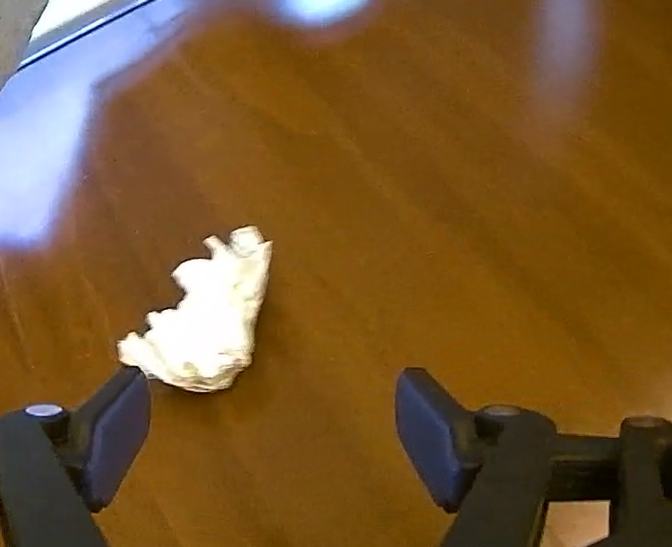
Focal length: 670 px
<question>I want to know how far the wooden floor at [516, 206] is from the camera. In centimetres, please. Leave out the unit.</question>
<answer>29.7</answer>
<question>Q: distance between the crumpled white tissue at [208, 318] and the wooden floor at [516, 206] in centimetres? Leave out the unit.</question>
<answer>14.7</answer>
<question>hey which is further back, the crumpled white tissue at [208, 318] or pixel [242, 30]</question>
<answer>pixel [242, 30]</answer>
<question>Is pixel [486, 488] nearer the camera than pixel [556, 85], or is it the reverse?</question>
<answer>pixel [486, 488]</answer>
